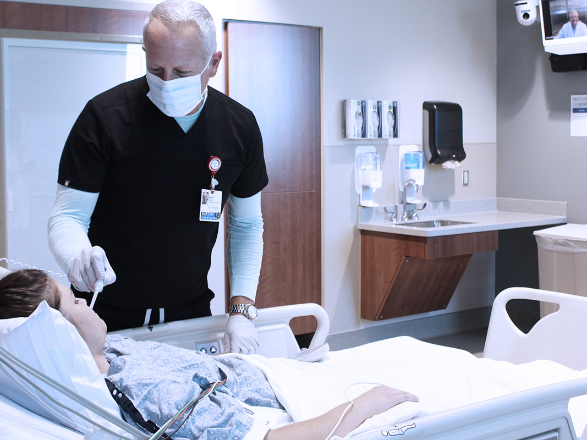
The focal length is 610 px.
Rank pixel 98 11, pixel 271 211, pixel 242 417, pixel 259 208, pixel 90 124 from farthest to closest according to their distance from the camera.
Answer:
pixel 271 211
pixel 98 11
pixel 259 208
pixel 90 124
pixel 242 417

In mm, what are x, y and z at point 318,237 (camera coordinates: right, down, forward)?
(163, 115, 3952)

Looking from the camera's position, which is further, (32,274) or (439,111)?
(439,111)

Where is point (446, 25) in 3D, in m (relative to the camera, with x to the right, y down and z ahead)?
(1.10, -1.40, 4.46)

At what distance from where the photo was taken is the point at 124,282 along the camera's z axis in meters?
1.73

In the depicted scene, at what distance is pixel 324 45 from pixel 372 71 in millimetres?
407

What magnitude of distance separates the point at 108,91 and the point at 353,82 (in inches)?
99.9

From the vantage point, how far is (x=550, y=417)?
1390 mm

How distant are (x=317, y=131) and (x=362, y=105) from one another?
36 centimetres

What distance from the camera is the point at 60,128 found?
10.2 feet

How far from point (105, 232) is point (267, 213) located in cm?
203

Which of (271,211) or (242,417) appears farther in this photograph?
(271,211)

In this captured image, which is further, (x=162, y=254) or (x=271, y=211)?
(x=271, y=211)

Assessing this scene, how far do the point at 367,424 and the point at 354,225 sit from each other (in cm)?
276

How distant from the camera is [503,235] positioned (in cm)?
483

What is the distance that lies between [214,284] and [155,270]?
1.85 m

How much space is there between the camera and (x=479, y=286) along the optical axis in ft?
15.8

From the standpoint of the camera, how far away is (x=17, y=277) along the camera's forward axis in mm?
1398

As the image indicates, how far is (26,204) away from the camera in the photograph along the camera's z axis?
307cm

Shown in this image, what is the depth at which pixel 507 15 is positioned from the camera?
4646 millimetres

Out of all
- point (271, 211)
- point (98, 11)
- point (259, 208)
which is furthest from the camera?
point (271, 211)

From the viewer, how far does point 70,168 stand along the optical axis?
5.10 feet

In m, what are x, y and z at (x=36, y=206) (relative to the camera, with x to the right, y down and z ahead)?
(-1.31, -0.07, 3.09)
